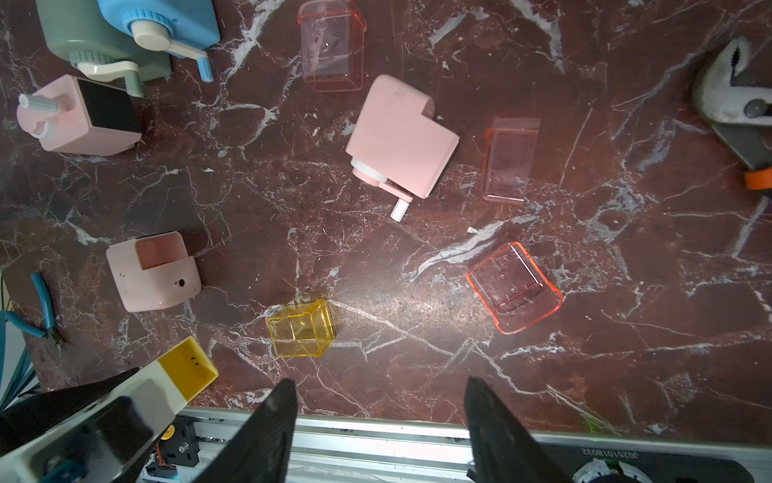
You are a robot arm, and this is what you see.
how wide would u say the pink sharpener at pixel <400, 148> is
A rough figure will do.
7 centimetres

